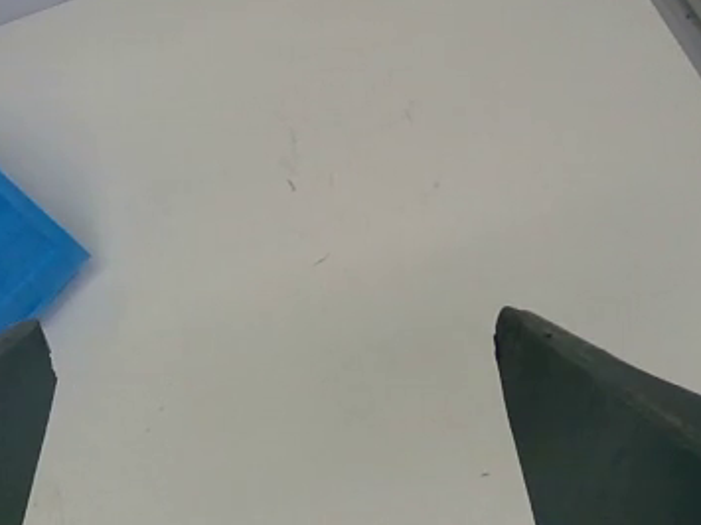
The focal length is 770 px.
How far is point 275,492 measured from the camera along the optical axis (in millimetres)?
466

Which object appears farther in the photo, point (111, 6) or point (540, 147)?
point (111, 6)

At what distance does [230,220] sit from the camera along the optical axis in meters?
0.560

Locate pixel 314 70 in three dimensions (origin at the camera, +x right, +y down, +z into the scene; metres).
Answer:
(-0.029, -0.154, 0.610)

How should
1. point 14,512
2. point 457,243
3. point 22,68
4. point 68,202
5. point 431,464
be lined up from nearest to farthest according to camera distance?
1. point 14,512
2. point 431,464
3. point 457,243
4. point 68,202
5. point 22,68

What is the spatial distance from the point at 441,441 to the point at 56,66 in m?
0.473

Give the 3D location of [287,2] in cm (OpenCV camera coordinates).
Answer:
(-5.5, -22.2, 64.8)

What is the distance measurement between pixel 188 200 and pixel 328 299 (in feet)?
0.463

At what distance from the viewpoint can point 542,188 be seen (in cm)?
52.6

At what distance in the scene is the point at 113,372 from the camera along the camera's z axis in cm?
52.1

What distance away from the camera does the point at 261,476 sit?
1.548 feet

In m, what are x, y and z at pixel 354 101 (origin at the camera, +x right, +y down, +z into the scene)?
(0.002, -0.123, 0.588)

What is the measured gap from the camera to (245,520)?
1.515ft

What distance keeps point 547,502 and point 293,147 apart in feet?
1.556

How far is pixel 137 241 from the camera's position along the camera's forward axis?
1.856 ft

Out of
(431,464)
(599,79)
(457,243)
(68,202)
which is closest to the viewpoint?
(431,464)

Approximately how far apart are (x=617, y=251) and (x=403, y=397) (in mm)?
162

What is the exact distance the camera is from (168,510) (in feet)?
1.549

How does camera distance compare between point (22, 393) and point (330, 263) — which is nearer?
point (22, 393)

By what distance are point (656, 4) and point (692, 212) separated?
0.656ft

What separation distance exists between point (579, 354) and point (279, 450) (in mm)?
379

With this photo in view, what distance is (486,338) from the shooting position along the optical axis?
19.14 inches

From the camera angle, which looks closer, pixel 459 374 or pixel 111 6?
pixel 459 374
